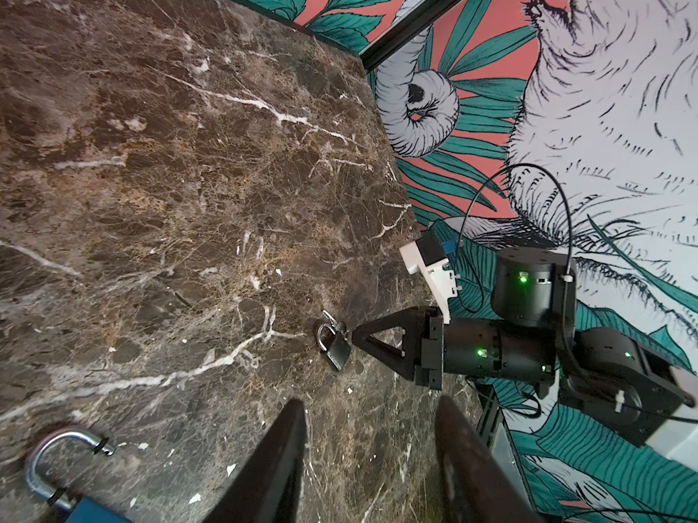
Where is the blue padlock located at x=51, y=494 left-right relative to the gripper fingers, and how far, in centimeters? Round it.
Just about 17 cm left.
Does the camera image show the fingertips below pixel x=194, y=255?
Yes.
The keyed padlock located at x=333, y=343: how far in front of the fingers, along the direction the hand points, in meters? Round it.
Looks like 0.20 m.
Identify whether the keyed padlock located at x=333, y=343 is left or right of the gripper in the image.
Left.
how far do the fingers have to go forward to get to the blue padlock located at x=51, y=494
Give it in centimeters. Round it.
Something like 3 cm.
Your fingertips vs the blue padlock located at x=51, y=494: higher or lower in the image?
In the image, the fingertips appear higher than the blue padlock located at x=51, y=494.
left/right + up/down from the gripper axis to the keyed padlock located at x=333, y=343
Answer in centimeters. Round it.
It's 3 cm left and 17 cm down in the gripper's frame.
